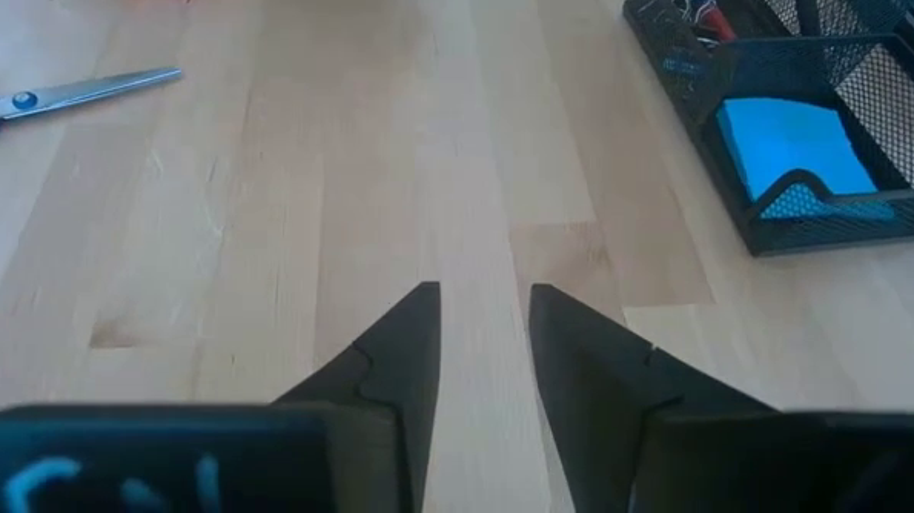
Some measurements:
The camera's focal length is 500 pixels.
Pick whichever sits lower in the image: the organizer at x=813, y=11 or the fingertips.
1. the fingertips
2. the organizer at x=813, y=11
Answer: 1.
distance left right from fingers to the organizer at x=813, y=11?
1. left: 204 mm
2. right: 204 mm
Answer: 2.
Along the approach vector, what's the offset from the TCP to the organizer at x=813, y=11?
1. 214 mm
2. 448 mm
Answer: 1.
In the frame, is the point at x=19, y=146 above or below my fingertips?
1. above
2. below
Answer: 1.
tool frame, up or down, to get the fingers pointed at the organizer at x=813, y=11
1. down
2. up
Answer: 2.
